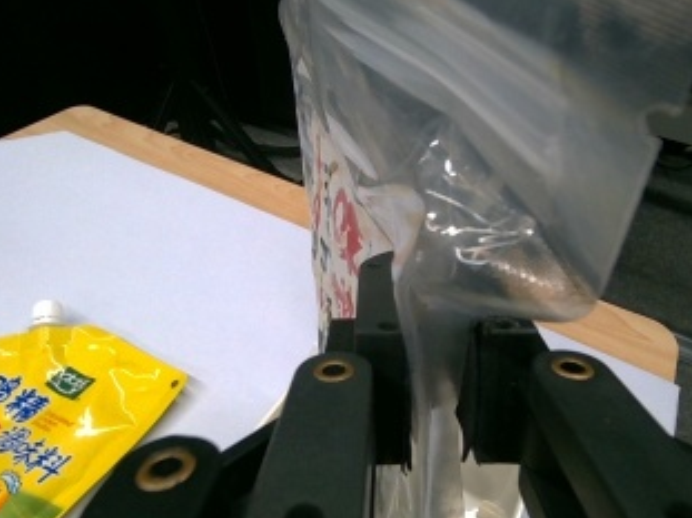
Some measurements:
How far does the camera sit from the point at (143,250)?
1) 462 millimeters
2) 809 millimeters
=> 1
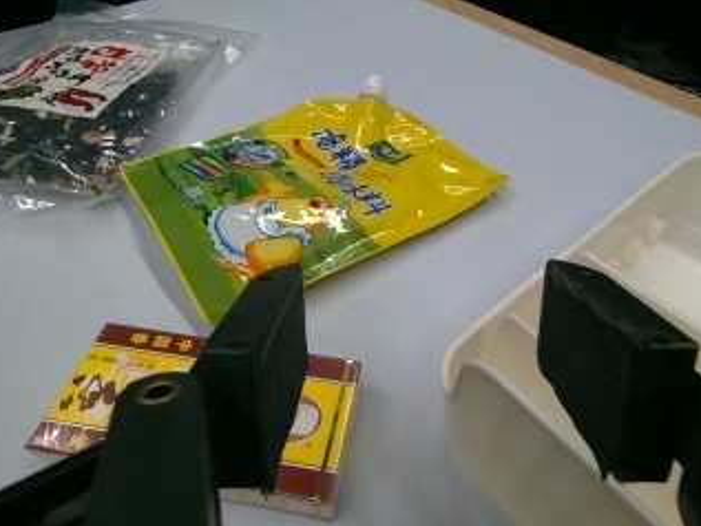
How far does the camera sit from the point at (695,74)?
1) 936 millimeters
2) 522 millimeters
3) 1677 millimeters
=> 3
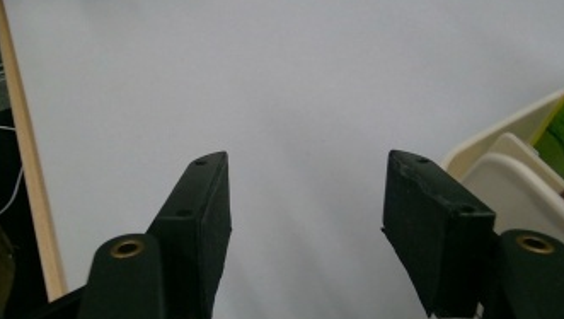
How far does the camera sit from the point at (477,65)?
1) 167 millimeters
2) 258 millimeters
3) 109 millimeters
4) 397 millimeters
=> 2
